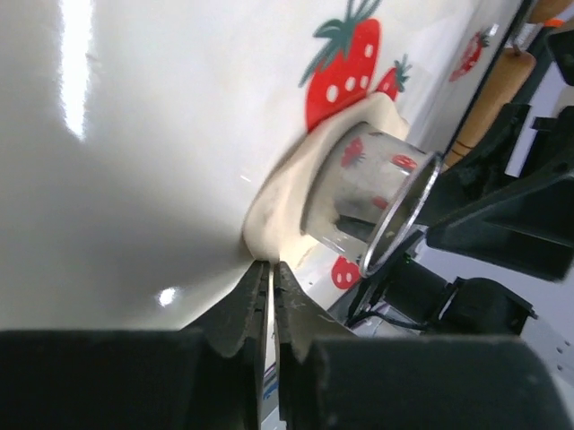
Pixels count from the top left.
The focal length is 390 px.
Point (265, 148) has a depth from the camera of 12 cm.
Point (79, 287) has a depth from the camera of 9 cm.
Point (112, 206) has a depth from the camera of 8 cm.
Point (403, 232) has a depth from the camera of 18 cm.
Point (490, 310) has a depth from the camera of 41 cm.
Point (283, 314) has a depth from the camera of 9 cm.
